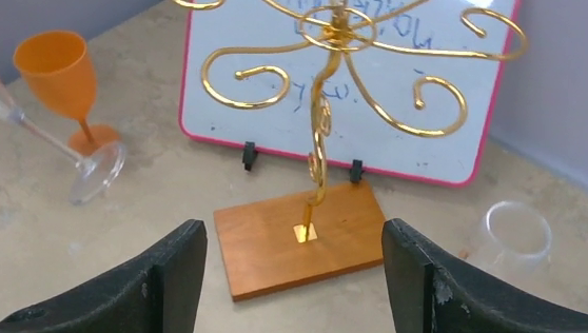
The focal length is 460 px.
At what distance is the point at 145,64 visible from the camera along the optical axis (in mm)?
792

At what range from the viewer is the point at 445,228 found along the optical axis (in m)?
0.606

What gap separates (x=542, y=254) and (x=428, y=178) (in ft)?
0.786

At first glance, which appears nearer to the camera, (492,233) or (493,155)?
(492,233)

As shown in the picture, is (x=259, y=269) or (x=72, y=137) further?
(x=72, y=137)

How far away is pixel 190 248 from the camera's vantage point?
125 mm

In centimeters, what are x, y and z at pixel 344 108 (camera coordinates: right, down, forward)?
(6.7, -7.8, 61.5)

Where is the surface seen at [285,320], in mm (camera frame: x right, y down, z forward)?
(-10, 177, 520)

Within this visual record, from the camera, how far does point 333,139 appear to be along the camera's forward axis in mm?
626

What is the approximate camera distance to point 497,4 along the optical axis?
0.556m

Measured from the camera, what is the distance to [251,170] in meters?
0.655

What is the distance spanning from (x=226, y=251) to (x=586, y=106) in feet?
1.689

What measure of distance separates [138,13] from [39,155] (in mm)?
410

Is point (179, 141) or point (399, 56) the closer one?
point (399, 56)

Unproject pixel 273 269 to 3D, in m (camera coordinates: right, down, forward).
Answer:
(-0.024, 0.121, 0.538)

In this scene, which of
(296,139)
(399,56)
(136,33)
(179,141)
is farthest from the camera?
(136,33)

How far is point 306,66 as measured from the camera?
613mm

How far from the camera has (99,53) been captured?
2.648 feet

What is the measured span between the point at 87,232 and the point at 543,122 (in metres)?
0.651

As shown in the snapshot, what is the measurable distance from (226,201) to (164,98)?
0.229 m

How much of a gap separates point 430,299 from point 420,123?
20.92 inches

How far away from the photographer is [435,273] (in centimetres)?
9.5

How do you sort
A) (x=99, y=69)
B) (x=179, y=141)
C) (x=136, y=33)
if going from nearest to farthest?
(x=179, y=141)
(x=99, y=69)
(x=136, y=33)
